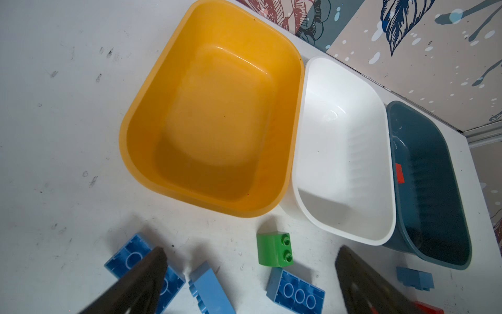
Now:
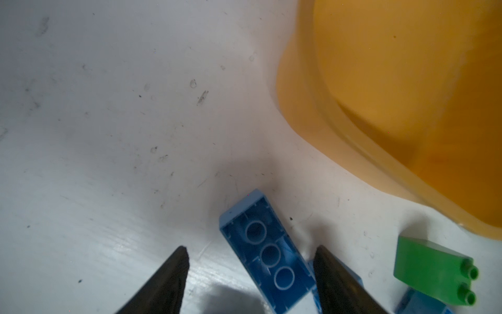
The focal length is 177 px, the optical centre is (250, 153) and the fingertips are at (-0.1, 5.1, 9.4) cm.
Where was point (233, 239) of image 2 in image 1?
[117, 270]
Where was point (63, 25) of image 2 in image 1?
out of view
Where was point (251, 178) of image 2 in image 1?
[137, 226]
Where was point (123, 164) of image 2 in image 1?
[26, 244]
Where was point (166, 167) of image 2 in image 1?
[65, 236]
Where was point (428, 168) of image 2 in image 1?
[259, 186]
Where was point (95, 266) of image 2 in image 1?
out of view
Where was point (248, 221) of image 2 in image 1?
[128, 254]
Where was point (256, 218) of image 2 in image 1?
[134, 250]
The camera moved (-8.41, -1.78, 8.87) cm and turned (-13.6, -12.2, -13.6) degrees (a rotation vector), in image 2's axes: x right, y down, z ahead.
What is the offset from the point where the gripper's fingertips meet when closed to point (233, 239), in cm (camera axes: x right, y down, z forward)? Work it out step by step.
In image 1: (117, 270)
Lens distortion: small
Without the rotation = (117, 270) rotated by (13.6, 12.2, 13.6) degrees = (163, 185)
Disparity in x = 163 - 233 = -70 px
Pixels from centre = 163 - 250 = -87 px
Depth = (focal length × move right - pixels from centre × move ahead) / disparity = (177 × (-8.41) - (-87) × 8.87) / (-70) = (-1488.57 - (-771.69)) / (-70) = -716.88 / (-70) = 10.2 cm
Right of the camera ≈ -1.0 cm
Down from the camera ≈ 4.7 cm
From the fingertips = (right, down, depth) - fingertips = (-1.0, 4.7, 10.2) - (-0.1, 5.1, 9.4) = (-0.9, -0.4, 0.8) cm
Between the fingers? maybe
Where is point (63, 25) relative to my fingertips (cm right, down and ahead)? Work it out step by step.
In image 1: out of view, so can't triangulate
Depth by eye ≈ 10.6 cm
Right of the camera ≈ -11.2 cm
Down from the camera ≈ -7.2 cm
From the fingertips = (right, down, depth) - fingertips = (-11.2, -7.2, 10.6) - (-0.1, 5.1, 9.4) = (-11.1, -12.3, 1.2) cm
Between the fingers? no
